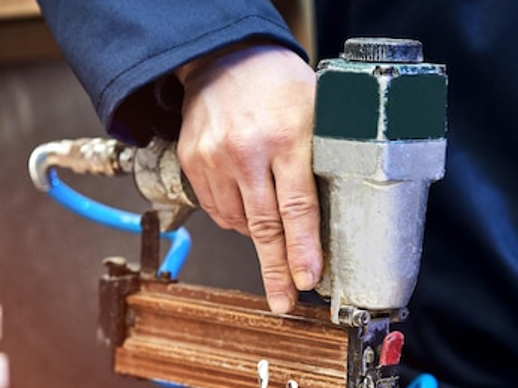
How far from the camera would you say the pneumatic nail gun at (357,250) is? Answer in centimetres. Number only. 126.6
